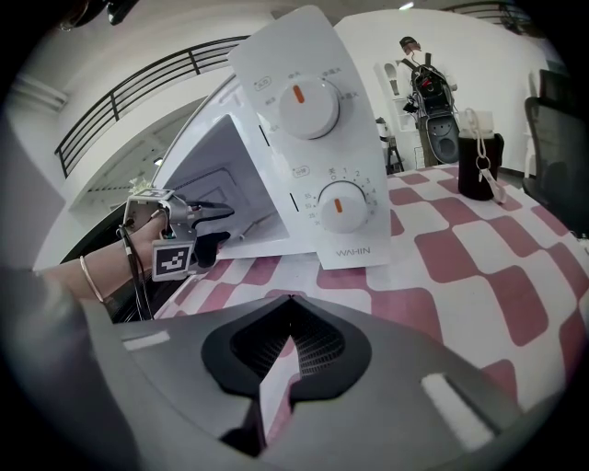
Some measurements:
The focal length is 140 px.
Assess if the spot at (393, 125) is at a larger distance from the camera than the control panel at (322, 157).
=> yes
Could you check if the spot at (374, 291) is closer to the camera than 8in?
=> yes
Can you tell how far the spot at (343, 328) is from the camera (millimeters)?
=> It's about 63mm away.
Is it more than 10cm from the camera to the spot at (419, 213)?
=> yes
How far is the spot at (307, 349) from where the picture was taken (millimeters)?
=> It's about 82mm away.
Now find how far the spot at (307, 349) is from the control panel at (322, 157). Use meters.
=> Roughly 0.140m.
